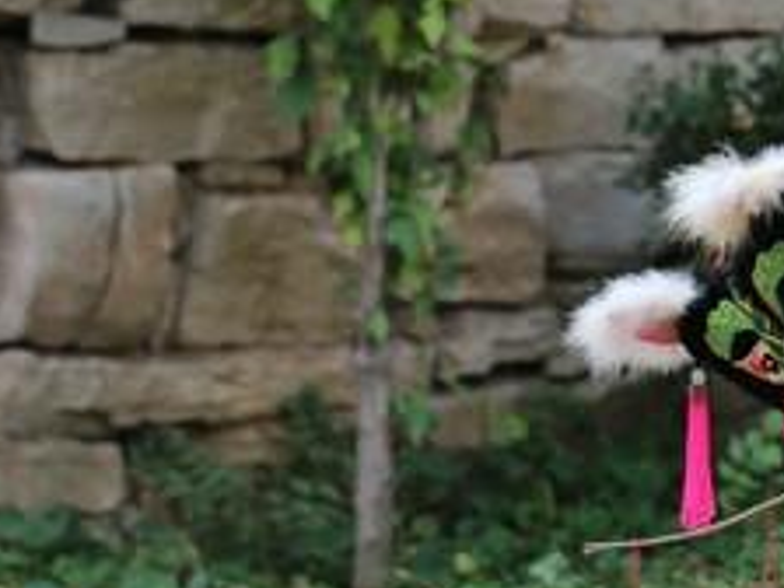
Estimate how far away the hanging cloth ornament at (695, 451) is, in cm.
202.1
